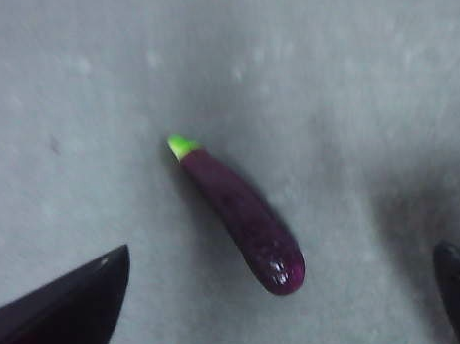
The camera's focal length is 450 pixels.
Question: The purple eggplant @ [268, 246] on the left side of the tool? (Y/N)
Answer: Y

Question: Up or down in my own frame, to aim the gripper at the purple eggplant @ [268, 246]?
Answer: down

